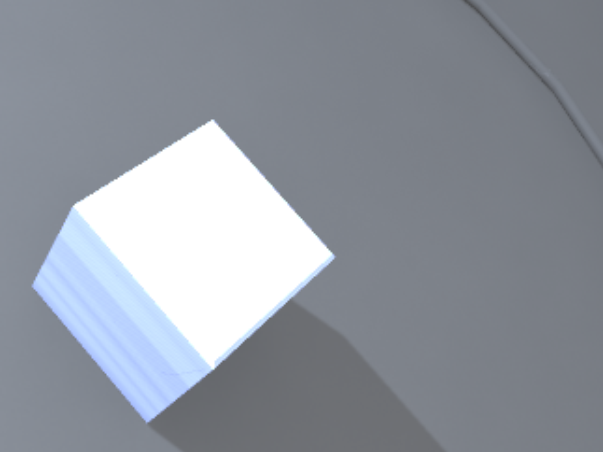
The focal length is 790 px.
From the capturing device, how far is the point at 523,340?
17.6cm

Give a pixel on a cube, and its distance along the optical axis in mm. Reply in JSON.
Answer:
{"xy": [176, 266], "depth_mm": 108}

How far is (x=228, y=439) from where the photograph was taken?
0.132m

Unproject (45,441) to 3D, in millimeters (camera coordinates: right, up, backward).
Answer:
(-39, -33, -118)

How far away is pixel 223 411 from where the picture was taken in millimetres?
134

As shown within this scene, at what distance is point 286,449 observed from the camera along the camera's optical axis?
13.6cm

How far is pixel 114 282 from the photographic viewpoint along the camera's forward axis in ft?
0.359

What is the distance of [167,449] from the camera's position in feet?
0.414

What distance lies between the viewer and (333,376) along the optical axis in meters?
0.148

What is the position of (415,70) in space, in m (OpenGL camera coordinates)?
(0.029, 0.040, -0.203)

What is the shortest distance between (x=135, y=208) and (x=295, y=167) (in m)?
0.063

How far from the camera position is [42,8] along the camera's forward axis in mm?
155
